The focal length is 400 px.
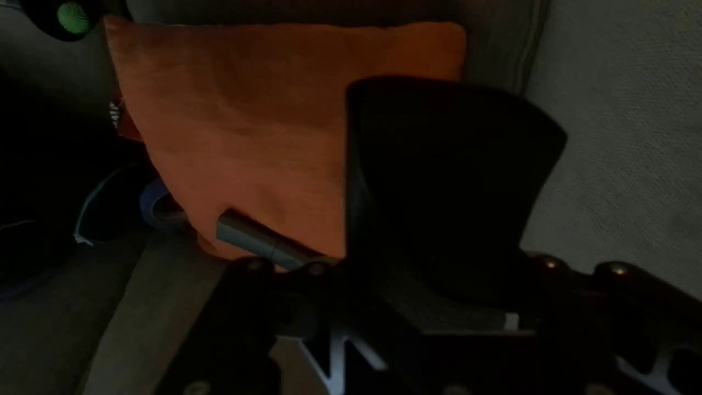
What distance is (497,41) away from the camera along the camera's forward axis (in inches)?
17.46

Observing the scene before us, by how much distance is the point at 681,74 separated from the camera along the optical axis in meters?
0.26

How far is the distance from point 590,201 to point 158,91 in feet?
1.47

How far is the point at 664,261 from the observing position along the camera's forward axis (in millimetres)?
296

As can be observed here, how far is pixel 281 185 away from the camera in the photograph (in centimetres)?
45.1

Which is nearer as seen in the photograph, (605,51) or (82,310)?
(605,51)

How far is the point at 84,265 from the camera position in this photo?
66.9 cm

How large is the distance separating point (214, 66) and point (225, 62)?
1.3 centimetres

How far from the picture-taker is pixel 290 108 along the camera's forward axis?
0.41 m

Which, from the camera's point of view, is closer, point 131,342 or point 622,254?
point 622,254

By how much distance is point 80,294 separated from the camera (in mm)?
652

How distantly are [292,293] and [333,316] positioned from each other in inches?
0.57

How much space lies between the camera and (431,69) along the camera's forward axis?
41.7 cm

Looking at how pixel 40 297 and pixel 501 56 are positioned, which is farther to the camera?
pixel 40 297

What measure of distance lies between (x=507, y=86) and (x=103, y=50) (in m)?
0.56

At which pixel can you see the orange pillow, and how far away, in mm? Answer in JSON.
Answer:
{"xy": [263, 120], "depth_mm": 418}

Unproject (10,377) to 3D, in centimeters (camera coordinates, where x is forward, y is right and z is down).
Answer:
(57.8, -49.2, 25.6)

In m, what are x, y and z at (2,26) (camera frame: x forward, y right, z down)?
(0.607, -0.529, -0.260)
